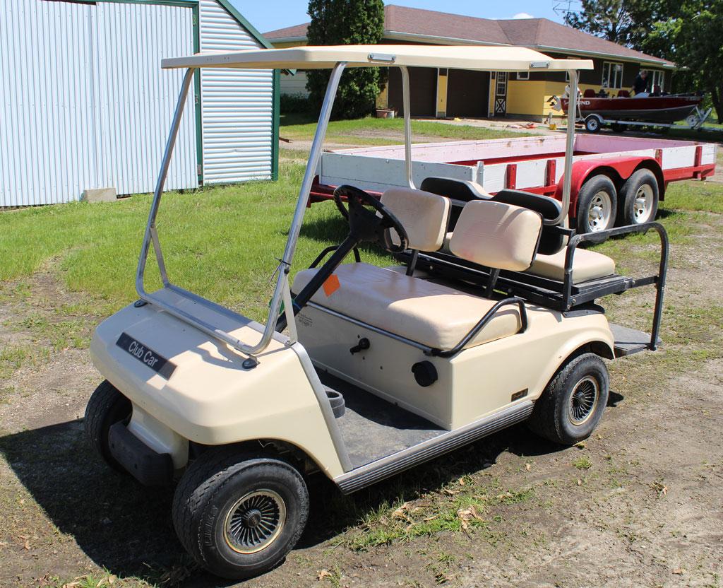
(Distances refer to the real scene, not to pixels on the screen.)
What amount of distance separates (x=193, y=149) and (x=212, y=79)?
1.17 meters

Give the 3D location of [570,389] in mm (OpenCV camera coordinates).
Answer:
(1136, 521, 4176)

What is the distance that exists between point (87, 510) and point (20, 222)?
6998 millimetres

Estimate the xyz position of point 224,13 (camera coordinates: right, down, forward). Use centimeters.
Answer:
(-216, -443, 1212)

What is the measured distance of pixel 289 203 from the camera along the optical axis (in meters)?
11.0

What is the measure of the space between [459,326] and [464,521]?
91cm

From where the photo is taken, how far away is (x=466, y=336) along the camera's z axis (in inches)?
145

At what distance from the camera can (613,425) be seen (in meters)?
4.66

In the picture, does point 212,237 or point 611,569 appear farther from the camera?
point 212,237

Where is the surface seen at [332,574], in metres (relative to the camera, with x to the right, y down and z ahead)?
(-0.12, 1.17, 3.21)

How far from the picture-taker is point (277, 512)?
3.23 m

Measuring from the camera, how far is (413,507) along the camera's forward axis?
3.73 m

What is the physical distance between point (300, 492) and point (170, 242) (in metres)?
5.63

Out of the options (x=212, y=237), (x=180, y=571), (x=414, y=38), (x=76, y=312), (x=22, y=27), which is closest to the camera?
(x=180, y=571)

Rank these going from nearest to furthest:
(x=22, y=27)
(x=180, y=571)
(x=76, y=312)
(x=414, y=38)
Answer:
1. (x=180, y=571)
2. (x=76, y=312)
3. (x=22, y=27)
4. (x=414, y=38)

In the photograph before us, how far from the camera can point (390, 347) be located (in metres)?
3.91

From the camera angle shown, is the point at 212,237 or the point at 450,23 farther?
the point at 450,23

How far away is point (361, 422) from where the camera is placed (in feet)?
12.4

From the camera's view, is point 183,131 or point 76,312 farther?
point 183,131

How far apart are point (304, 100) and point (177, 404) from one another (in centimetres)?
2782

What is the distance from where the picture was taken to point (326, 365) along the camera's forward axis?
4348 millimetres

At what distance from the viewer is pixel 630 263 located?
805 cm

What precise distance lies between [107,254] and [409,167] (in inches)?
162
